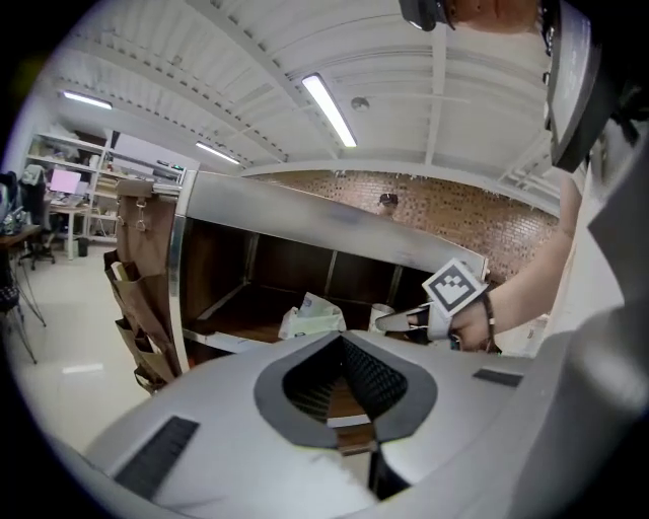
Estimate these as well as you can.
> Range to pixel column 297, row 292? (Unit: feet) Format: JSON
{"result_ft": 2.1}
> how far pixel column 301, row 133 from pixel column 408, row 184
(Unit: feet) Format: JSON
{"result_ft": 5.6}
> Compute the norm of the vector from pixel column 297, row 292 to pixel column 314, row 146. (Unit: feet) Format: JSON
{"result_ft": 8.0}
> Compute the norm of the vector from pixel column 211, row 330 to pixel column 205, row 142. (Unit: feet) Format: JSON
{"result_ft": 11.1}
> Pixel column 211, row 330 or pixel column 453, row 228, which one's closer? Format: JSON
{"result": "pixel column 211, row 330"}
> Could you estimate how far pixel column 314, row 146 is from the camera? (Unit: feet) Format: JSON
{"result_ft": 6.9}
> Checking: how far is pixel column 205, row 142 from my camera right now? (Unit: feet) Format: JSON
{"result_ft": 6.2}
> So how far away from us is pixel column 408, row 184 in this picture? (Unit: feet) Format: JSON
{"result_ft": 6.4}
